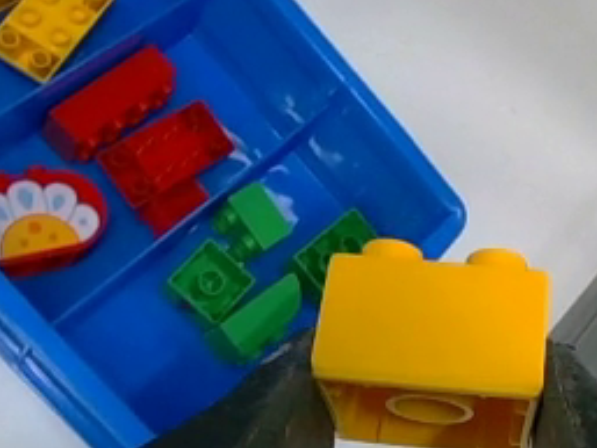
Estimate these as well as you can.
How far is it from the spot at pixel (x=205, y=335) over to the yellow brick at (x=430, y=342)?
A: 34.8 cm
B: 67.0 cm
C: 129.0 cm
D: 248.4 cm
A
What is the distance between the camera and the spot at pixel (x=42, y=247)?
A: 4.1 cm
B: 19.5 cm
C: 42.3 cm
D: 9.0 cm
C
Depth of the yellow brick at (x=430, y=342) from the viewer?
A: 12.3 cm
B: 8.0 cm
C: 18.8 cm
A
